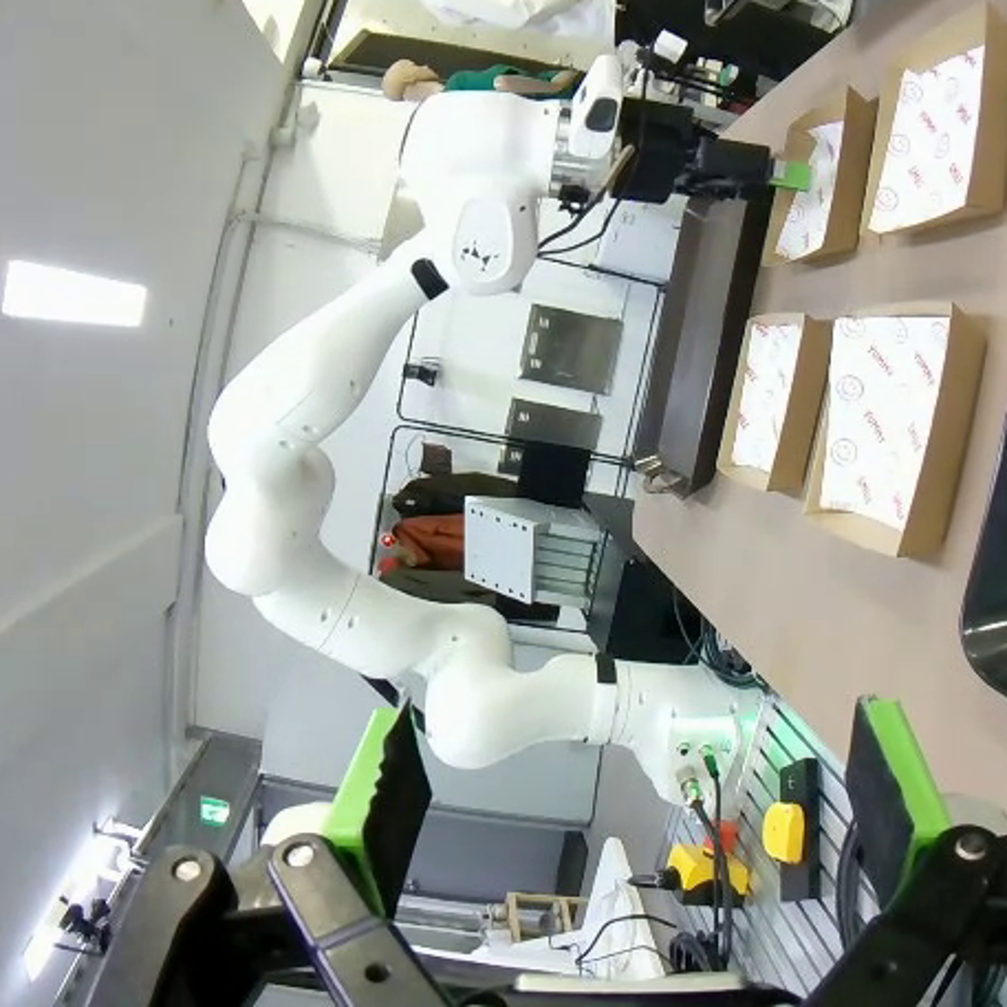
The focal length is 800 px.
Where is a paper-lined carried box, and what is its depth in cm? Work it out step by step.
Position in the image: (770, 435)
Opposite edges: (757, 487), (795, 315)
Size in pixels = √((795 - 757)² + (487 - 315)²) = 176 px
True size ≈ 14.6 cm
Depth = focal length · true size / size in pixels = 800 · 14.6 / 176 = 66.4 cm
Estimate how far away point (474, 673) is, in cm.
92.0
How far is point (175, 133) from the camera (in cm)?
285.3
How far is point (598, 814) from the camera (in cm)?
440.0
